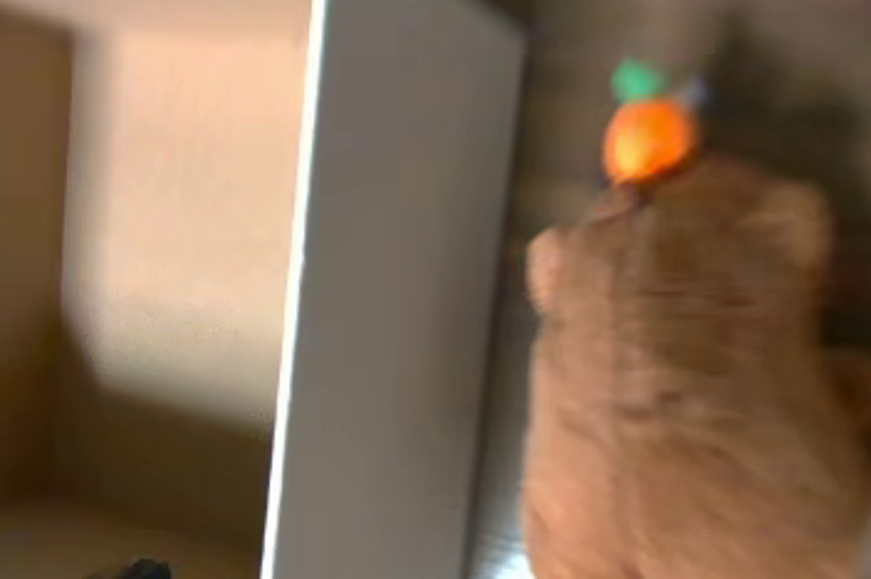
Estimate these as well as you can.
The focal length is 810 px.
Question: Would a 0.8 cm slot accommodate the small orange felt fruit at pixel (652, 134) widthwise? Answer yes or no.
Answer: No.

Question: Using depth, how far is the brown plush toy at pixel (701, 416) from the small orange felt fruit at pixel (652, 134)? No need to be exact. Tell me briefly.
Answer: Just about 7 cm.

Question: Which is more close to camera, the small orange felt fruit at pixel (652, 134) or the brown plush toy? Tell me briefly.
Answer: Going with the brown plush toy.

